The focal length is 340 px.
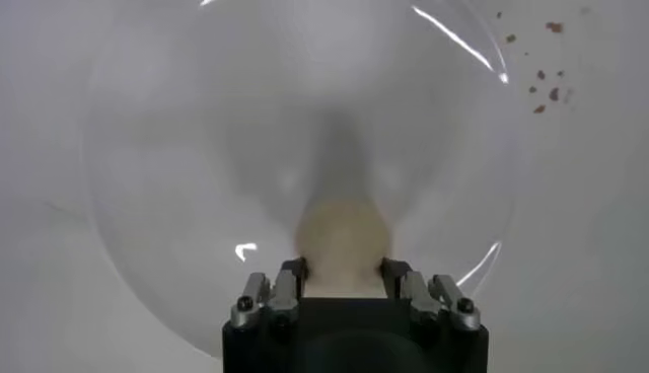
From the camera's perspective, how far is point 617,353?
0.973ft

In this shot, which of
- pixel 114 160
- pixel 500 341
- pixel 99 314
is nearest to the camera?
pixel 114 160

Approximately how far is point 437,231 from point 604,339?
0.619 feet

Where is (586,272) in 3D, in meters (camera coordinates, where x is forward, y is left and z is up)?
(0.291, -0.225, -0.071)

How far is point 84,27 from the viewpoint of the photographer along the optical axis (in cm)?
24.5

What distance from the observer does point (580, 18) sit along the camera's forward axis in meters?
0.28

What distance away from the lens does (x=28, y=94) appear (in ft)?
0.80

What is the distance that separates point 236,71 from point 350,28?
91 mm

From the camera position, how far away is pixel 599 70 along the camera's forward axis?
0.931ft

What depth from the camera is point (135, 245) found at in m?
0.23

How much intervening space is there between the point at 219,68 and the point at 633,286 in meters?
0.39

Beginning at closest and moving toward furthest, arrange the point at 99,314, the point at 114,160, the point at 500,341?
the point at 114,160 < the point at 99,314 < the point at 500,341

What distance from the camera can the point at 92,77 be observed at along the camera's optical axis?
246 mm

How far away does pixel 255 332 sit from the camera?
0.14m

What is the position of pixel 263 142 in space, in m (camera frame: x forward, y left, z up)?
(0.254, 0.049, 0.036)

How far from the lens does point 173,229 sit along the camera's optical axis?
244 millimetres

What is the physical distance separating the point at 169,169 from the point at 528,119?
28.9cm

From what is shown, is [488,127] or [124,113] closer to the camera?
[124,113]

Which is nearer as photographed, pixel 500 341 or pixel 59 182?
pixel 59 182

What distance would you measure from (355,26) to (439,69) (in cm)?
7.2

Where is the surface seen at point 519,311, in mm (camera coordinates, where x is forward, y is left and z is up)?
(286, -164, -104)

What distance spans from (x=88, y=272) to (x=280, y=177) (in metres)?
0.16

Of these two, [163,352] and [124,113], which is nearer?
[124,113]
